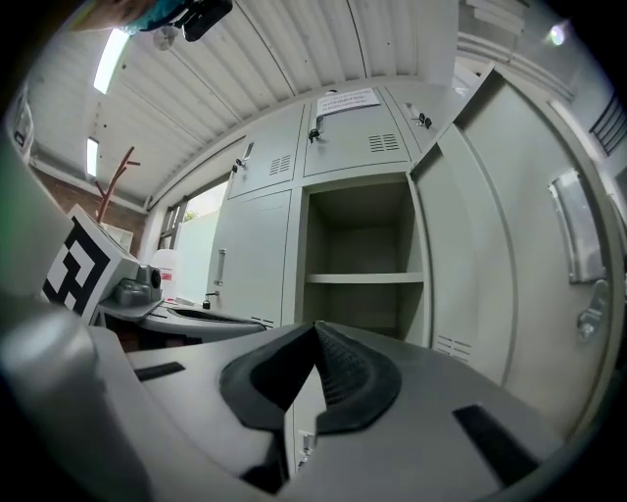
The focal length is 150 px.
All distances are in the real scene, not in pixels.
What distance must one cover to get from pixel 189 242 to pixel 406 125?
269.9 cm

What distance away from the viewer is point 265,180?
401 mm

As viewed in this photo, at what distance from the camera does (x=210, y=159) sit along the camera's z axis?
1583 mm

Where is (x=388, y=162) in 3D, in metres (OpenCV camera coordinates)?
(0.164, -0.196, 0.284)

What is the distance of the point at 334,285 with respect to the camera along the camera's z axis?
669 millimetres

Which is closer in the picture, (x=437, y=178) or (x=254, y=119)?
(x=437, y=178)

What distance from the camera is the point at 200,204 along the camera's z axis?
2.055 metres

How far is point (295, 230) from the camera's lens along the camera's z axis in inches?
12.76

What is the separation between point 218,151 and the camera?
152.4 centimetres

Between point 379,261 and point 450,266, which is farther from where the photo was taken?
point 379,261

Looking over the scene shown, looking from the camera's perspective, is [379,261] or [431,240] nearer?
[431,240]

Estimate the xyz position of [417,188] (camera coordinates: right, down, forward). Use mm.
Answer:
(206, -123, 251)

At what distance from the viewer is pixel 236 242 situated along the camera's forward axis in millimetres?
385

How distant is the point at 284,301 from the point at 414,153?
440mm

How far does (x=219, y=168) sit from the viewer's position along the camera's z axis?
5.587ft

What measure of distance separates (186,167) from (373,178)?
277.6 centimetres

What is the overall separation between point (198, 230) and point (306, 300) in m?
2.297

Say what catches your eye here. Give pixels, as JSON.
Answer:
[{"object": "door", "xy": [519, 245]}]
